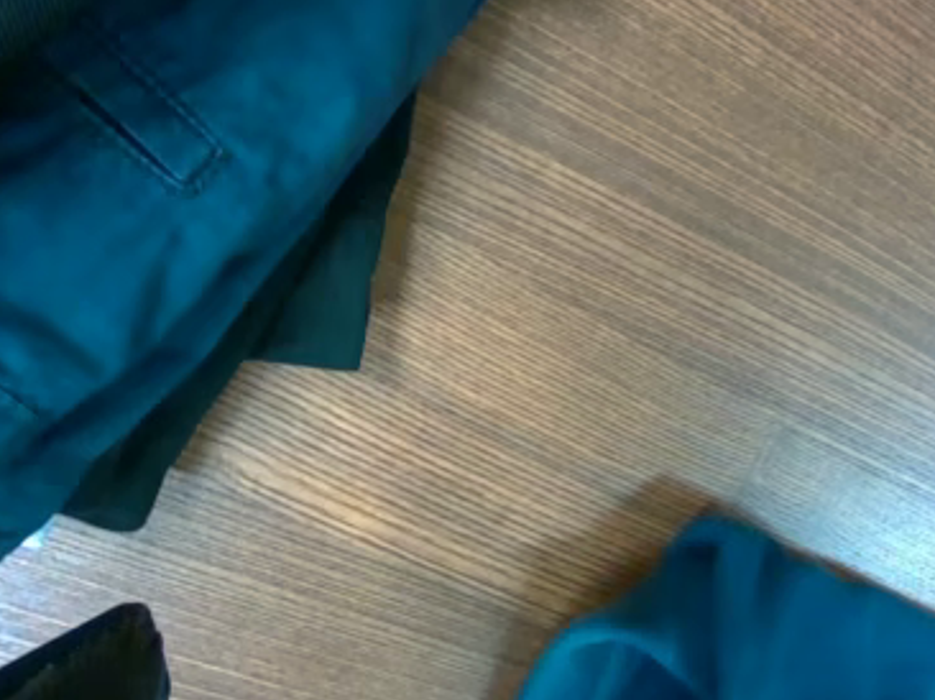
[request] How much reach is still needed along the approach axis to get level with the blue fabric located at (90, 226)? Reply in plain English.
[reply] The blue fabric located at (90, 226) lies ahead of the gripper tips, along the gripper axis, by 90 mm.
[request] how far to strafe and how far to raise or lower to aim at the blue fabric located at (90, 226)
Reply in plain English.
[reply] The alignment correction needed for the blue fabric located at (90, 226) in the gripper's own frame is 96 mm to the left and 22 mm up.
